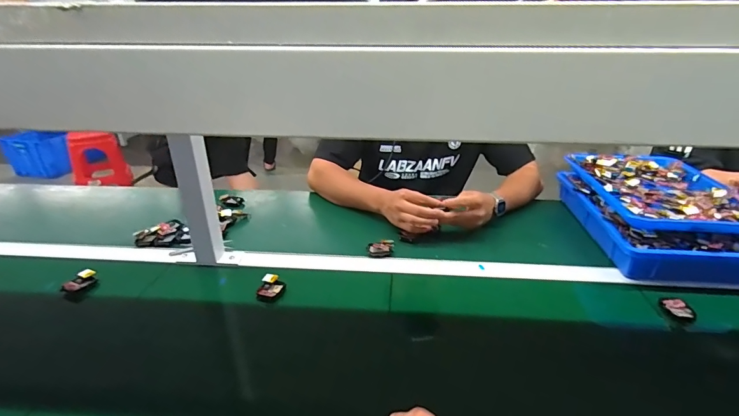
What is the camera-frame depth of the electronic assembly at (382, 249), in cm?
76.1
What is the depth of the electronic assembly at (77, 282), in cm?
67.4
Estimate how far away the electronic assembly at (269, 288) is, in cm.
66.2
